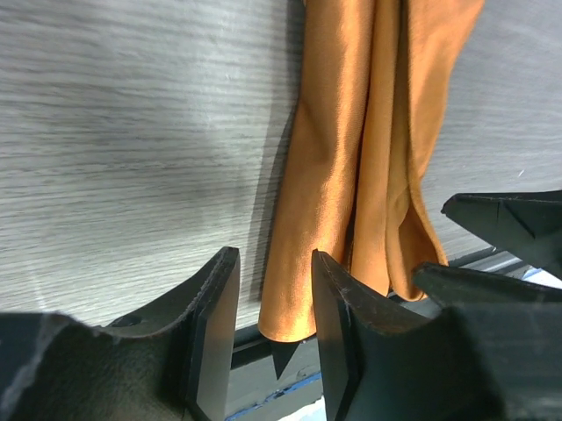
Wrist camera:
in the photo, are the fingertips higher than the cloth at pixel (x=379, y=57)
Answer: No
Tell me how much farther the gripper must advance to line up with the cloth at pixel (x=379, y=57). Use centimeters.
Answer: 5.2 centimeters
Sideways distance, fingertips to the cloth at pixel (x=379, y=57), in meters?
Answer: Right 0.043 meters
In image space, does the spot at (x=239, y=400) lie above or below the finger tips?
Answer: Below
